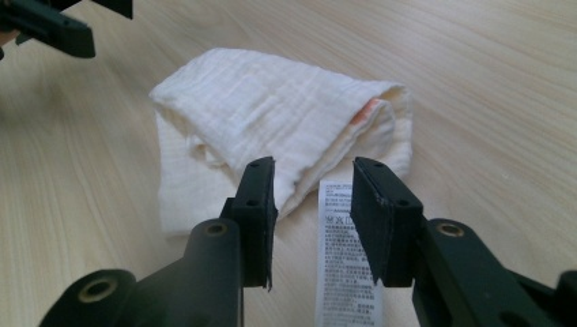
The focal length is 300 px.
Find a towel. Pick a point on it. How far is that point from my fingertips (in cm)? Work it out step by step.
Where the fingertips would meet: at (311, 180), depth ≈ 11.2 cm
Towel: at (251, 105), depth ≈ 16.9 cm
Forward = object depth − fingertip depth = 16.9 − 11.2 = 5.7 cm
Right of the fingertips ≈ -3.0 cm
Down from the fingertips ≈ -3.9 cm
Distance = √(forward² + right² + down²) = √(5.7² + (-3.0)² + (-3.9)²) = 7.5 cm
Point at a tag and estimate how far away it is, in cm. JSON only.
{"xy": [349, 296], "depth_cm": 13.6}
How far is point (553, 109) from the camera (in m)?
0.168
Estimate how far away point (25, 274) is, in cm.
18.0
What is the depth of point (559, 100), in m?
0.170
